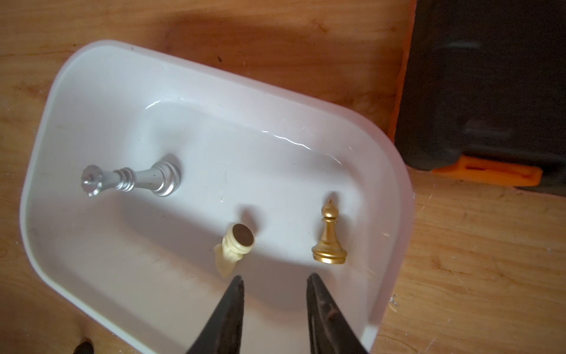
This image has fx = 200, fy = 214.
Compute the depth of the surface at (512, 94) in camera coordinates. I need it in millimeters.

93

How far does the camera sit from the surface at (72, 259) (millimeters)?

156

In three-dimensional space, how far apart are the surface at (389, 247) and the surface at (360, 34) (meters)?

0.152

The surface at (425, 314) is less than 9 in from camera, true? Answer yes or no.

yes

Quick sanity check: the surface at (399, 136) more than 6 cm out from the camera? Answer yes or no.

yes

